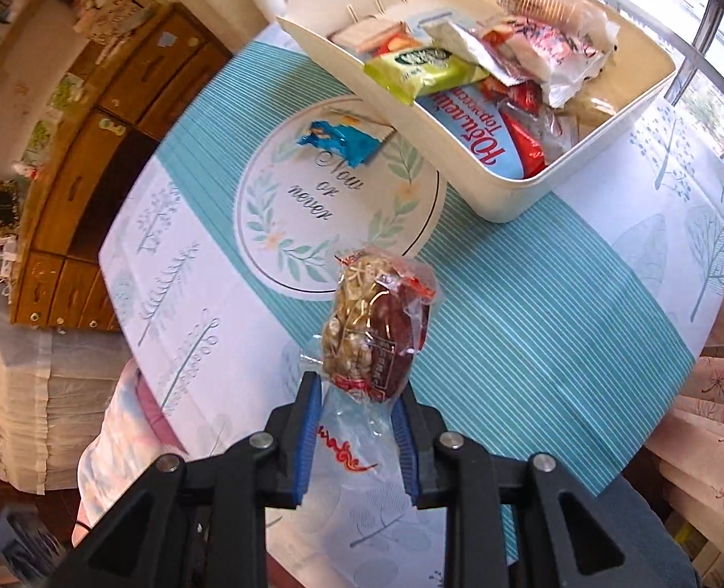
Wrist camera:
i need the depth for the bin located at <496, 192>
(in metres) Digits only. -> 0.151
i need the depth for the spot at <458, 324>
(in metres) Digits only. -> 0.220
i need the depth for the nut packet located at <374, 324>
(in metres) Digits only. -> 0.101
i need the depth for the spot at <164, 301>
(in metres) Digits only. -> 0.319
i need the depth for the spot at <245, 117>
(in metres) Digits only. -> 0.315
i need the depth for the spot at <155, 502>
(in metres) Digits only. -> 0.049
